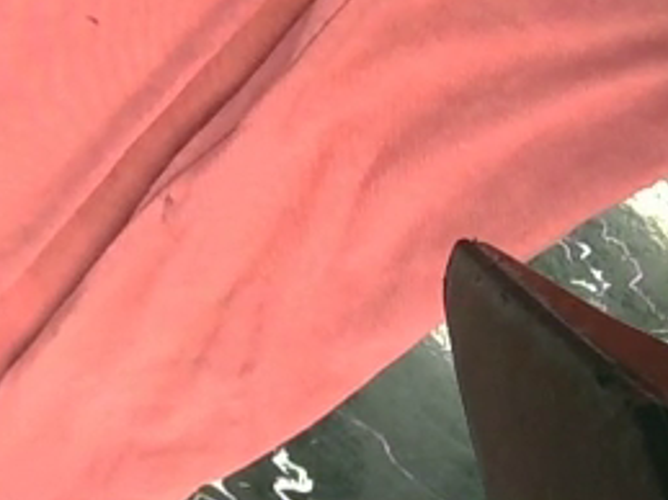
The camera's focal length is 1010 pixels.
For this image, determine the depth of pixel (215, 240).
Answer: 33.7 cm.
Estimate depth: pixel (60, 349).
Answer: 39.5 cm.
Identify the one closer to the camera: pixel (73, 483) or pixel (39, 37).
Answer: Pixel (39, 37).
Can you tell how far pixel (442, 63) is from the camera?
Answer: 27.6 cm.
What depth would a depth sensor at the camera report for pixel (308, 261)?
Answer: 33.3 cm.
